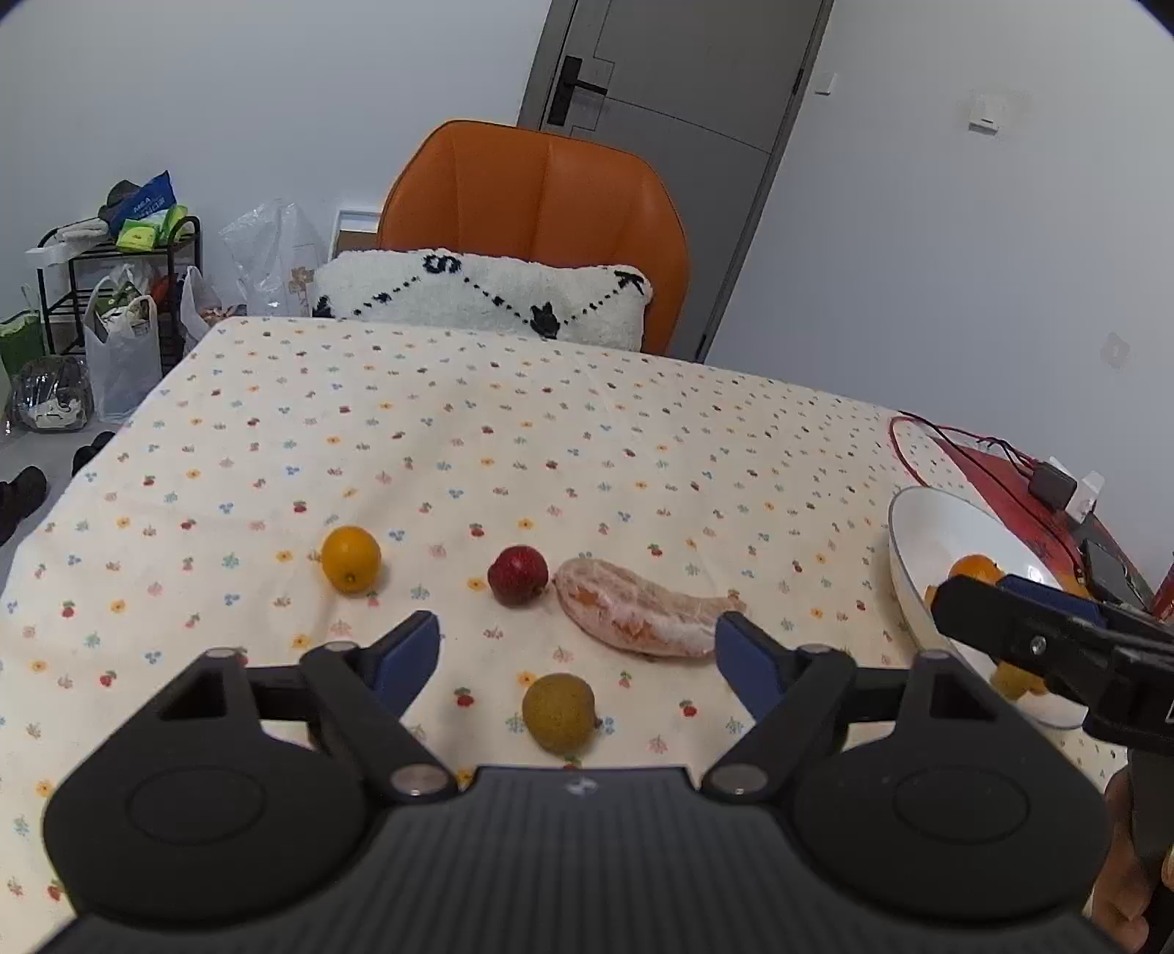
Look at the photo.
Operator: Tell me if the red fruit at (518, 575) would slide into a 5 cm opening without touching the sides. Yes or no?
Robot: Yes.
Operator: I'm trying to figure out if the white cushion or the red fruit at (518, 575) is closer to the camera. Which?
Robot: The red fruit.
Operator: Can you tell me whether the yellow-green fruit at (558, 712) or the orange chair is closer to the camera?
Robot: The yellow-green fruit.
